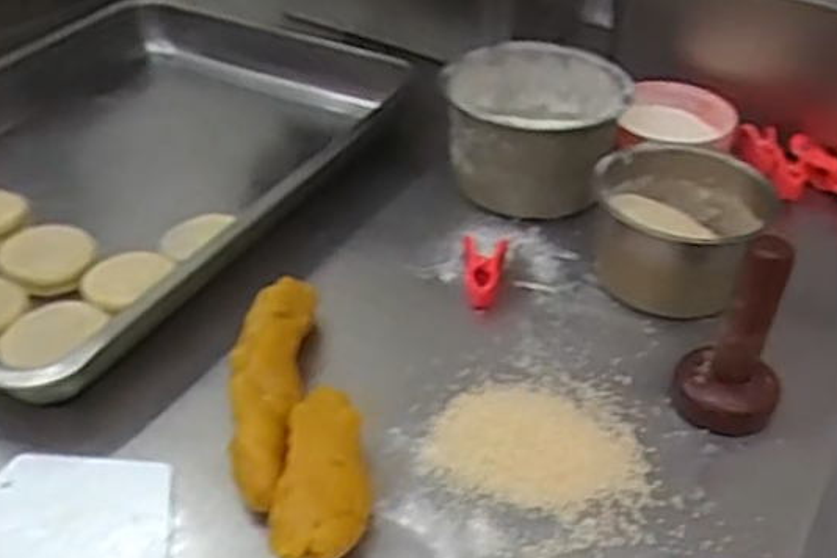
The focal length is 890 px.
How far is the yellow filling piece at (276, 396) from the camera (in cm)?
55.3
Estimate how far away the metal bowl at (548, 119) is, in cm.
75.1
